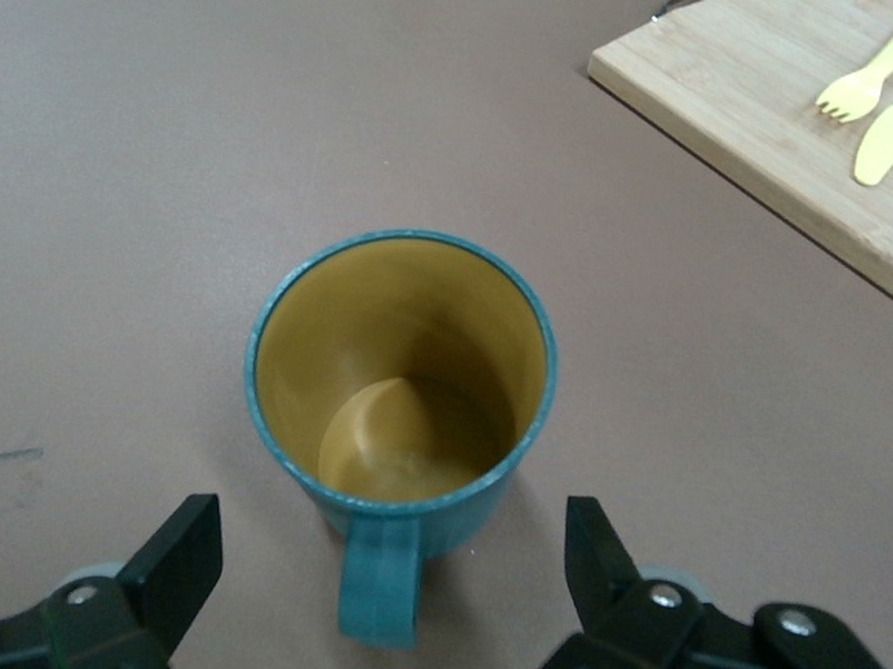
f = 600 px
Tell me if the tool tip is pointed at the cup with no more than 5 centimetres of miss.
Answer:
Yep.
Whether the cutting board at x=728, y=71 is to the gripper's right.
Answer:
Yep.
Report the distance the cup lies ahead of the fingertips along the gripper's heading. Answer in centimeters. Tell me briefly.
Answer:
8.0 centimetres in the pointing direction.
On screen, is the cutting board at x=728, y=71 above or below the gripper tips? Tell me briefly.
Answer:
In the photo, the cutting board at x=728, y=71 is above the gripper tips.
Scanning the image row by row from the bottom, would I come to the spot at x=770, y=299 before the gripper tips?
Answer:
Nope.
